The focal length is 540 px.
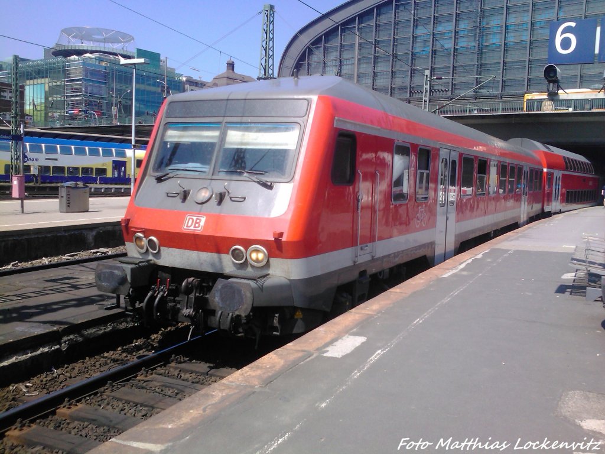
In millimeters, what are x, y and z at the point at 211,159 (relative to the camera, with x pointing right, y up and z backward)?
(-1056, 781, -6289)

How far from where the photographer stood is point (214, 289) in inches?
211

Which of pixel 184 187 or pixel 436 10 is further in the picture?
pixel 436 10

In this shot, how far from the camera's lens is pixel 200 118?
21.5ft

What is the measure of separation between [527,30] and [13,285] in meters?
58.1

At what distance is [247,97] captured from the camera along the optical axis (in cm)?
625

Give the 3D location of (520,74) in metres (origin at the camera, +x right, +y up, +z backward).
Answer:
(23.06, 16.11, -57.22)

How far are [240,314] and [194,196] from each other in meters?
1.64

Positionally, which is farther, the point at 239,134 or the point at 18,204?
the point at 18,204

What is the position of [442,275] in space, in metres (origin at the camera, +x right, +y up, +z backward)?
(2.29, -0.79, -8.84)

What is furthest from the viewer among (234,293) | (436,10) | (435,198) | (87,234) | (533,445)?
(436,10)

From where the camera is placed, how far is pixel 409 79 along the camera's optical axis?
61.7 meters

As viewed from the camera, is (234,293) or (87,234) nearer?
(234,293)

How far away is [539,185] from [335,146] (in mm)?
18318

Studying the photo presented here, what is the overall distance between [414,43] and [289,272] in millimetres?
60922

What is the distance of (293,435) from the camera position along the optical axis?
349cm

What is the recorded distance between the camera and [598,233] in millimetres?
15328

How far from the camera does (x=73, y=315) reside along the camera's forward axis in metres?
7.36

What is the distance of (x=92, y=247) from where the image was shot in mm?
14578

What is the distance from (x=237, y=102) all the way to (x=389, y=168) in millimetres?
2337

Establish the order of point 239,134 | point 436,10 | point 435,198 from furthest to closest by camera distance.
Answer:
point 436,10 > point 435,198 > point 239,134

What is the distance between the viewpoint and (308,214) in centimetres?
559

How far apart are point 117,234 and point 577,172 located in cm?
2765
